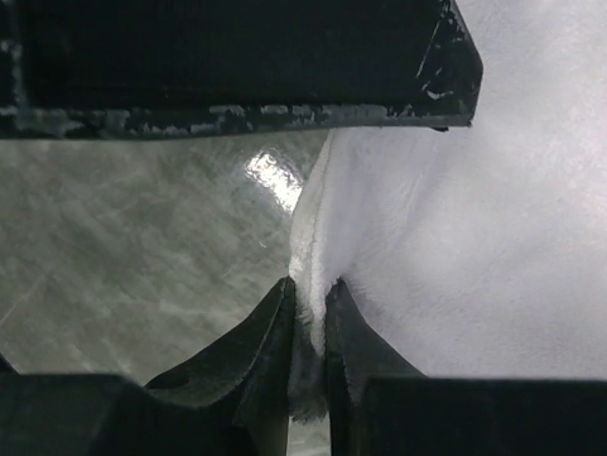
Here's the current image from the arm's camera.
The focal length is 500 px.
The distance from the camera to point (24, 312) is 25 centimetres.
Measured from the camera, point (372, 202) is 17 centimetres away.
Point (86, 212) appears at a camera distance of 24 centimetres.
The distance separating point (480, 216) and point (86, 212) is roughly 18 centimetres.
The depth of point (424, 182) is 17 centimetres.
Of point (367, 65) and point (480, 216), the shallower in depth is point (367, 65).
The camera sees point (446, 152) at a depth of 16 centimetres.
